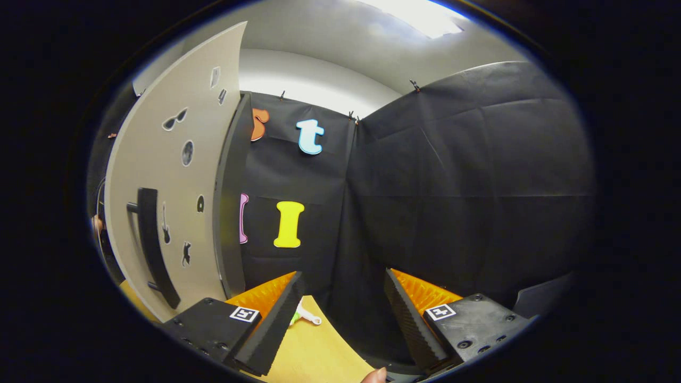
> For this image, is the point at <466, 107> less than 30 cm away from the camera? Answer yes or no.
no
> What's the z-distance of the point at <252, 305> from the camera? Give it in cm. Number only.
7.8
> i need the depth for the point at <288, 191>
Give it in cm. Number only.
102.4
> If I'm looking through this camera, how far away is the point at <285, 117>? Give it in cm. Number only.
98.2
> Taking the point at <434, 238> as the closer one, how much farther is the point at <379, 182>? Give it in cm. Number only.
35.6
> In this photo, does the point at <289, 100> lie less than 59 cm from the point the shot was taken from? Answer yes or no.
no
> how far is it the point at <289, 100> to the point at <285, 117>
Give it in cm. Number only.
18.2
